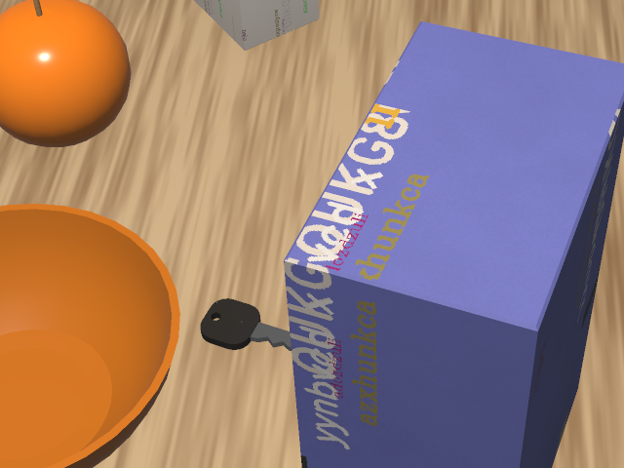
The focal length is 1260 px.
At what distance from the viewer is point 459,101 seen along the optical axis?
13.60 inches

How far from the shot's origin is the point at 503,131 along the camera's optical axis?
0.34m

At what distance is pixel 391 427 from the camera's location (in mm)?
341

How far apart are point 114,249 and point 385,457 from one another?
164mm

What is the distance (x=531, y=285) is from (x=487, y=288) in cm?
1.0

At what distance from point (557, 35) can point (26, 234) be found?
0.28 metres

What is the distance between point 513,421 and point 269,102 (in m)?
0.30

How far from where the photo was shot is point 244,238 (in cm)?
52.4

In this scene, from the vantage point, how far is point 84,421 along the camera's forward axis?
45.8cm

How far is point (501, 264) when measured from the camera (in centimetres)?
30.3

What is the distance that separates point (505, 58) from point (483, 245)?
0.241 ft

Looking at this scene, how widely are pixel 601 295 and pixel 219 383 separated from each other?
0.15 metres

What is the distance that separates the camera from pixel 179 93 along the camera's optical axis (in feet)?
1.94

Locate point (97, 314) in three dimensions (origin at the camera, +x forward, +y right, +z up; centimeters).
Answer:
(48.2, -8.3, -3.1)

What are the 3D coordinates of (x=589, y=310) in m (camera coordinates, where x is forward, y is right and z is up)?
(0.418, 0.092, -0.025)

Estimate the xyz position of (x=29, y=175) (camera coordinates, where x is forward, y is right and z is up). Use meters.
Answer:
(0.556, -0.125, 0.026)

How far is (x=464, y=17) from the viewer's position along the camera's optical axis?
2.041 feet

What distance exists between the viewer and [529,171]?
1.067 ft
